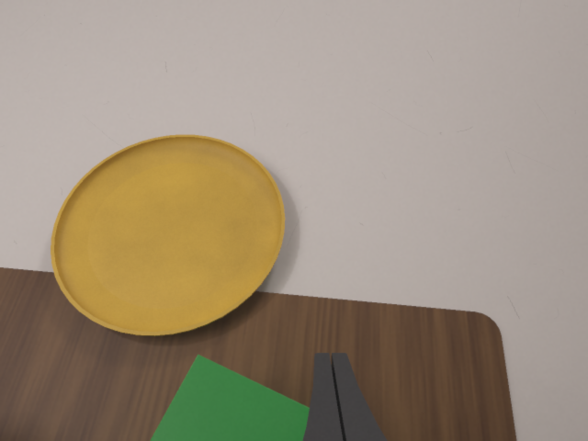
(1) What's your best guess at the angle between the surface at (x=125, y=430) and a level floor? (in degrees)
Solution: 0
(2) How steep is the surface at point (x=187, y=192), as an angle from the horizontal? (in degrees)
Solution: 0
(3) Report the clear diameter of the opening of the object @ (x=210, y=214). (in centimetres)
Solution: 13.3
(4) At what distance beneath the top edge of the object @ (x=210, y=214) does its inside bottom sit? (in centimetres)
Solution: 0.9
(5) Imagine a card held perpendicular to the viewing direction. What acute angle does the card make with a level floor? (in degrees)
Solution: 31
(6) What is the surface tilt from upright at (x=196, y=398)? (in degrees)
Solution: 90
